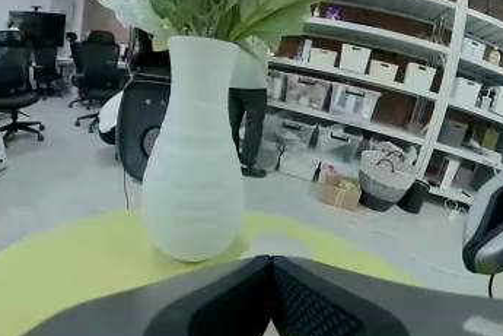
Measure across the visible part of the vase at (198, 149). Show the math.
Actual size ≈ 7.0 cm
Edge pixels: (153, 149), (235, 149)
Apparent size = 235 - 153 = 82 px
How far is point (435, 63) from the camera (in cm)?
190.3
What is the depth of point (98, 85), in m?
2.242
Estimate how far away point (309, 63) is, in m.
1.897
